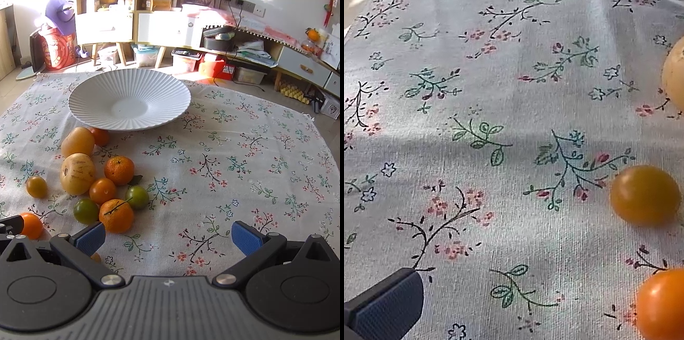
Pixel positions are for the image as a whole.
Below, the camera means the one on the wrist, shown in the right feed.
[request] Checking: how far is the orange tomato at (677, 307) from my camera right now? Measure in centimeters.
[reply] about 16.1 cm
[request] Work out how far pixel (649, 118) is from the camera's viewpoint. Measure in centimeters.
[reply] about 24.2 cm
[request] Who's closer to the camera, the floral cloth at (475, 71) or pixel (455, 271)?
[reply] pixel (455, 271)
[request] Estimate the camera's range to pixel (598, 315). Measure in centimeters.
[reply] about 18.9 cm
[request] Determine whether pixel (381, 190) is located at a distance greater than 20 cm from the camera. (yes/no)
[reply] yes
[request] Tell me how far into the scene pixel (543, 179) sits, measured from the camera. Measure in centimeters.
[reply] about 23.5 cm
